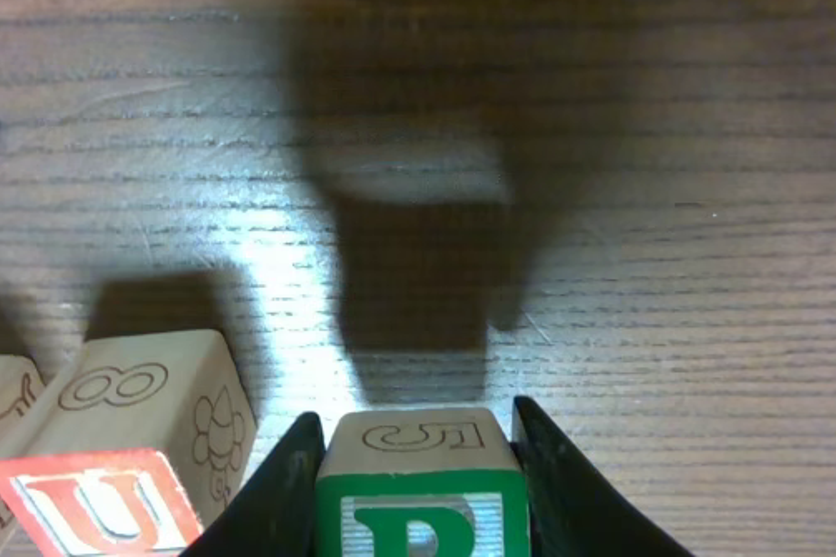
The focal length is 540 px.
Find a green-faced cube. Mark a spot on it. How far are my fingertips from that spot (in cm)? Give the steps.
Where the fingertips would meet: at (402, 453), depth ≈ 9.5 cm
Green-faced cube: at (421, 484), depth ≈ 7.4 cm
Ahead = object depth - fingertip depth = 7.4 - 9.5 = -2.1 cm
Right of the fingertips ≈ 0.3 cm
Down from the fingertips ≈ -0.3 cm
Distance = √(ahead² + right² + down²) = √((-2.1)² + 0.3² + (-0.3)²) = 2.1 cm
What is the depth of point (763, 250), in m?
0.097
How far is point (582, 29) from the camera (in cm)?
8.0
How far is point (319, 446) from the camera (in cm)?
8.3
